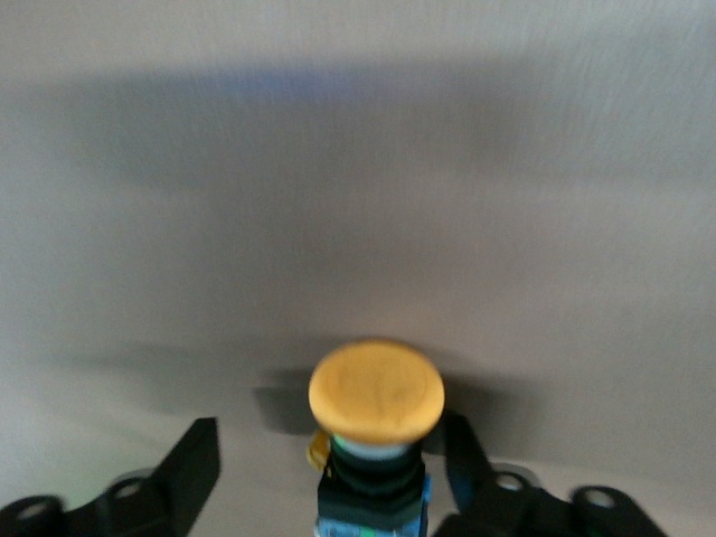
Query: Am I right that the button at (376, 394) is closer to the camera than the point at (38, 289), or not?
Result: yes
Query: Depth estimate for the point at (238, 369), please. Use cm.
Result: approximately 16.0 centimeters
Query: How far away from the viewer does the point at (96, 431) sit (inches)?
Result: approximately 7.7 inches
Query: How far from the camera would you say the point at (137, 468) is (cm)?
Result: approximately 20.0 centimeters
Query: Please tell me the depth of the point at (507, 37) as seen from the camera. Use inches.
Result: approximately 3.9 inches
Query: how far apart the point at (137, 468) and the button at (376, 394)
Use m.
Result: approximately 0.144 meters
